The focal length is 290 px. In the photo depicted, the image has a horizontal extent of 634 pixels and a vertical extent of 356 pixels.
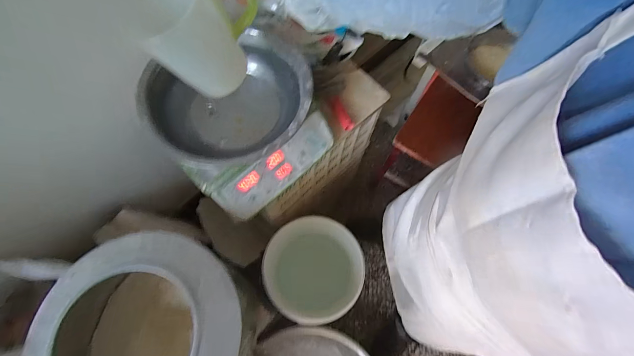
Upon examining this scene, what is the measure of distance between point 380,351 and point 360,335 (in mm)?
95

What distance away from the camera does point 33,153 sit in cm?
69.5

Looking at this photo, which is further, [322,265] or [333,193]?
[333,193]

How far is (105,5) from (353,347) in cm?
116.8

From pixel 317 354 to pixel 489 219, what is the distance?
1173 millimetres

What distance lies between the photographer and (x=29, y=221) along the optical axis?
2.437 ft

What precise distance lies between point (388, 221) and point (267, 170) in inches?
16.36

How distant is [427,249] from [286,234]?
0.548m

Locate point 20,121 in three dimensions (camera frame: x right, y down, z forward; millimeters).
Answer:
(-664, -127, 653)

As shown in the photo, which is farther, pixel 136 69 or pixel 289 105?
pixel 136 69

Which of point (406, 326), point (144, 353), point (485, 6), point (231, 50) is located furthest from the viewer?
point (406, 326)

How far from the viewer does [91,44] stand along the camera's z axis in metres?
0.629

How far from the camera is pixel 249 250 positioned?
1.200 m

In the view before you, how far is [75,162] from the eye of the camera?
76.6cm

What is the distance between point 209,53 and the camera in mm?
456

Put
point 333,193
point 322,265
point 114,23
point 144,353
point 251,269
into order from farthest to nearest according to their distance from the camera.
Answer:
point 333,193 > point 251,269 > point 322,265 > point 144,353 > point 114,23

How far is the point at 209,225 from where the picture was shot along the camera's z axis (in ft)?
3.777

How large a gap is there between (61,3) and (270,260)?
0.752 m

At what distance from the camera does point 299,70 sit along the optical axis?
633mm

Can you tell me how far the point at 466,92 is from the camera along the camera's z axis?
88.7 centimetres

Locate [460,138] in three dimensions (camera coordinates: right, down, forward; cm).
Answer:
(45.8, -12.5, 92.9)

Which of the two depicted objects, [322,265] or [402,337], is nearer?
[322,265]

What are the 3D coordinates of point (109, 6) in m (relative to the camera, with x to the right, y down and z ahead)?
(-0.408, -0.338, 0.572)
